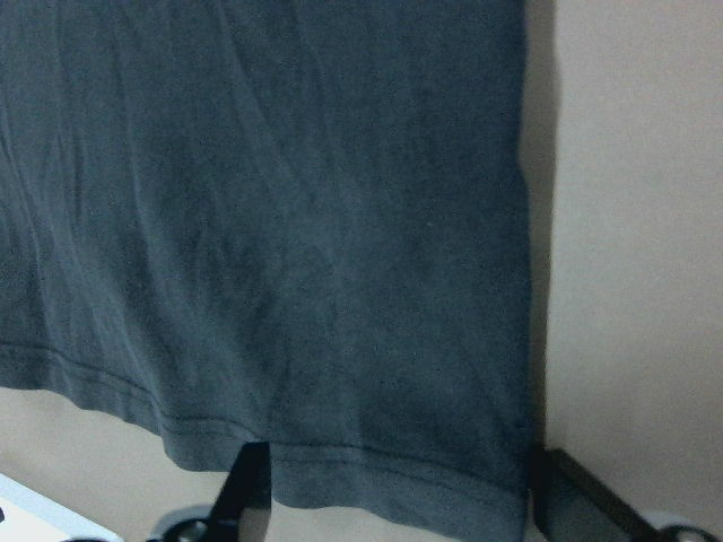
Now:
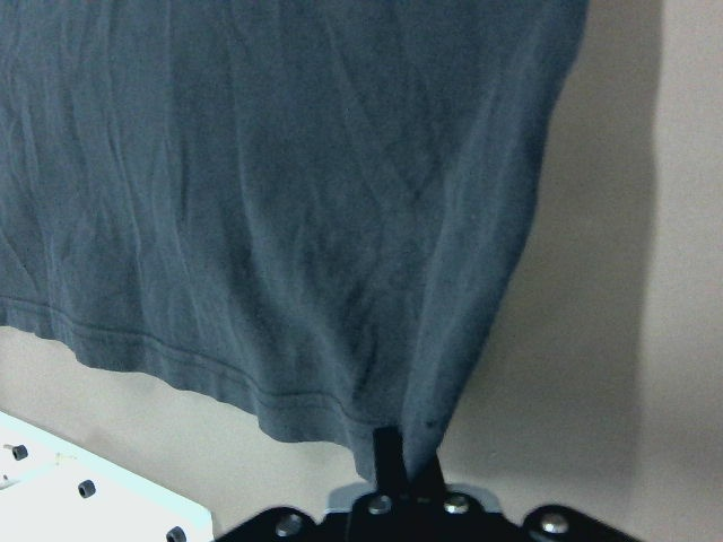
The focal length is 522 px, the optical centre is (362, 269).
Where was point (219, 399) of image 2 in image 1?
[126, 419]
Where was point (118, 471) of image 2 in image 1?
[30, 496]
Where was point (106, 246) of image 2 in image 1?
[6, 253]
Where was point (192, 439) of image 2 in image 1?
[104, 463]
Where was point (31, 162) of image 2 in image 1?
out of view
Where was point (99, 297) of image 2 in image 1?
[0, 309]
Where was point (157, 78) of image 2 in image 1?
[45, 67]
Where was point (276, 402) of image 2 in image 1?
[176, 426]
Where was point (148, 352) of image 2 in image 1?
[52, 369]
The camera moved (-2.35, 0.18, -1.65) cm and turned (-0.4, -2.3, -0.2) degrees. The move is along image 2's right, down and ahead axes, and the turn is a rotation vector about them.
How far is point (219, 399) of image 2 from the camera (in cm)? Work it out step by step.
Match in image 1: (126, 419)
Lens distortion: small
Without the rotation = (126, 419) rotated by (0.4, 2.3, 0.2) degrees = (151, 412)
Parallax in x = 151 - 219 = -68 px
Pixels from centre = 151 - 362 = -211 px
Depth = (focal length * move right - pixels from centre * move ahead) / parallax = (522 * (-2.35) - (-211) * (-1.65)) / (-68) = (-1226.7 - 348.15) / (-68) = -1574.85 / (-68) = 23.2 cm
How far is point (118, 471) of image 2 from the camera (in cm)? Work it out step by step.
Match in image 1: (30, 496)
Lens distortion: small
Without the rotation = (30, 496) rotated by (0.4, 2.3, 0.2) degrees = (59, 485)
Parallax in x = 59 - 118 = -59 px
Pixels from centre = 59 - 362 = -303 px
Depth = (focal length * move right - pixels from centre * move ahead) / parallax = (522 * (-2.35) - (-303) * (-1.65)) / (-59) = (-1226.7 - 499.95) / (-59) = -1726.65 / (-59) = 29.3 cm
